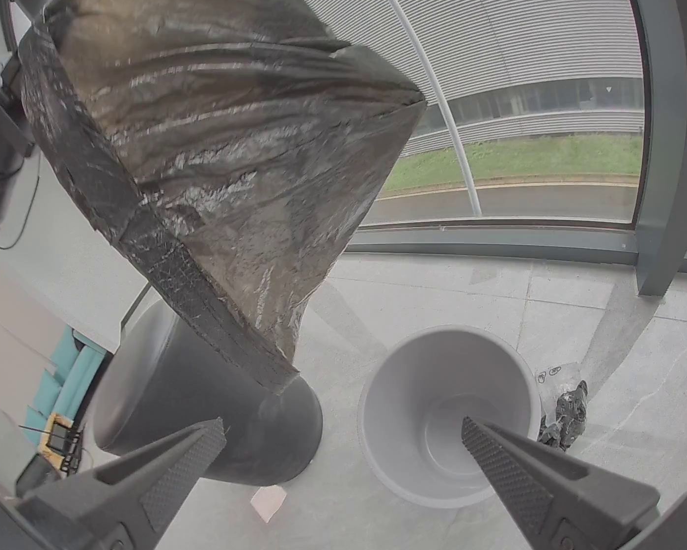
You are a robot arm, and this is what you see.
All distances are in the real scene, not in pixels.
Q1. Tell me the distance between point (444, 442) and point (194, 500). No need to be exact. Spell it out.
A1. eight hundred seventy-five millimetres

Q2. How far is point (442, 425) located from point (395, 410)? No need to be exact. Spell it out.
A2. one hundred sixty millimetres

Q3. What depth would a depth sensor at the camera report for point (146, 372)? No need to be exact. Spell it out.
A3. three hundred five millimetres

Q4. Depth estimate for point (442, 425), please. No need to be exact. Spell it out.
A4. four hundred forty-seven millimetres

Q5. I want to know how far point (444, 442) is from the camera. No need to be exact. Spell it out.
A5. four hundred twenty-six millimetres

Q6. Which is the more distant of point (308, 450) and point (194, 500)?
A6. point (194, 500)

